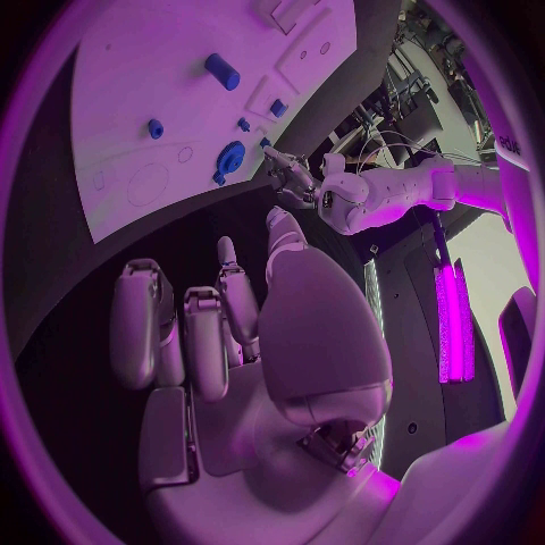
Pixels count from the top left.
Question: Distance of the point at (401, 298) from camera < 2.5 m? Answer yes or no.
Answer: Yes

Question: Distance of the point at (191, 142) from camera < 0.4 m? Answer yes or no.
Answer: Yes

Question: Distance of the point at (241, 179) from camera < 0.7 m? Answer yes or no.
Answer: Yes

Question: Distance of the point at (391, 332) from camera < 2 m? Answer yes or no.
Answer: Yes

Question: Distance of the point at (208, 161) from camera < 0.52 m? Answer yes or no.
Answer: Yes

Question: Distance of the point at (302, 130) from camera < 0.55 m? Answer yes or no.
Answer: Yes

